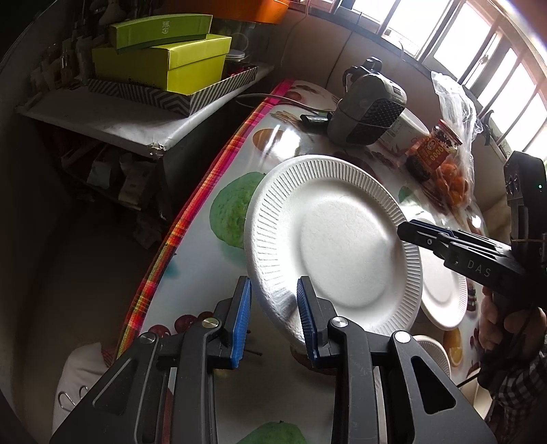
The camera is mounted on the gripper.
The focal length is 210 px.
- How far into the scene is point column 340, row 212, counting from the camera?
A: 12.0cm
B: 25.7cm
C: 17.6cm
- C
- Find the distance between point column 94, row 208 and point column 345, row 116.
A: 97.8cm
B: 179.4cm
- A
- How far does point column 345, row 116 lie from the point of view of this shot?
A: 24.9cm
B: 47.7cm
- A
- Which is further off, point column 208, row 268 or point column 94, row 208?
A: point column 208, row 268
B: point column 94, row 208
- B
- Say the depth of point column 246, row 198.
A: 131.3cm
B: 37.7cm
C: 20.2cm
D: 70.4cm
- C
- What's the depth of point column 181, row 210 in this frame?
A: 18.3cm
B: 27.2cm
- A
